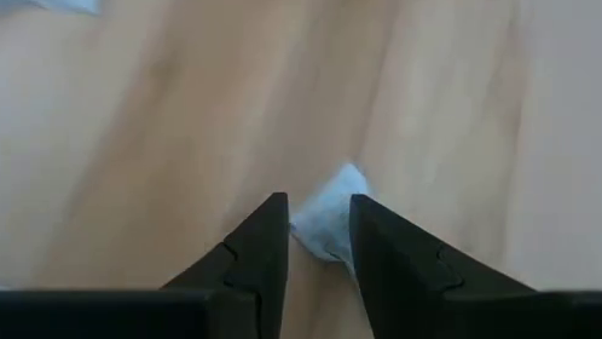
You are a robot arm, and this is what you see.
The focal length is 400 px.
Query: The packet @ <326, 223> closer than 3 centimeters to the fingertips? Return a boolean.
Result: true
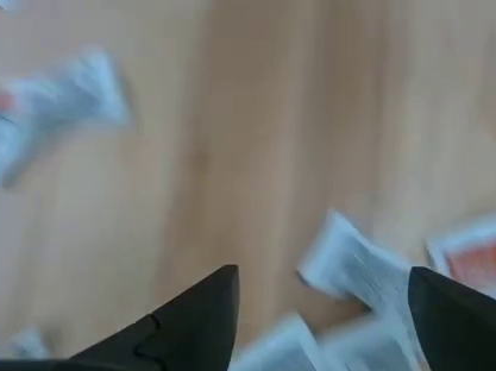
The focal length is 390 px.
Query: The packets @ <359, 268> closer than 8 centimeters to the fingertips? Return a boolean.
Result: true
